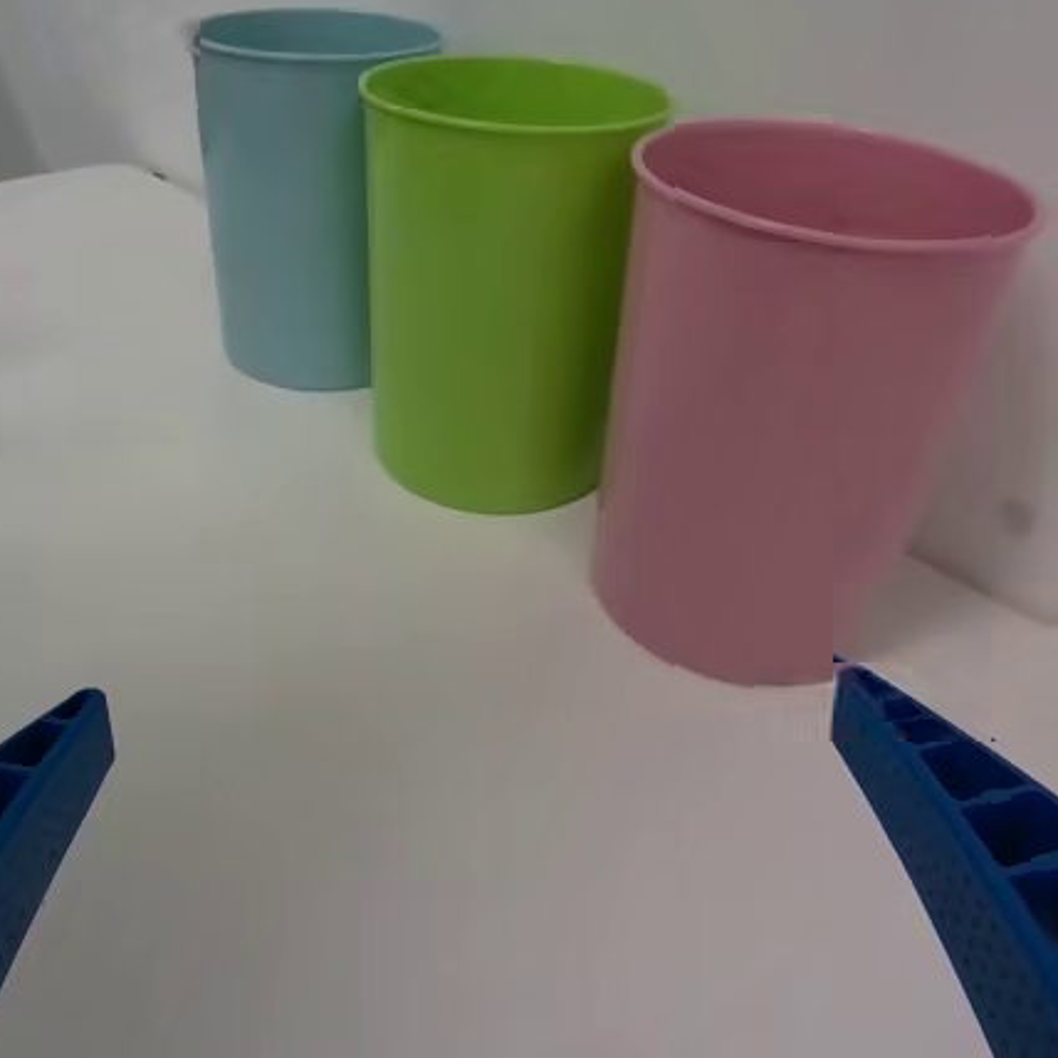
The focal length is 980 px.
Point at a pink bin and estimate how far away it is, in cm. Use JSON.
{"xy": [792, 357], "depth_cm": 36.8}
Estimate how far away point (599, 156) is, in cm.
44.8
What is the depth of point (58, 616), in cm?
47.0
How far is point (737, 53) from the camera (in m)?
0.520
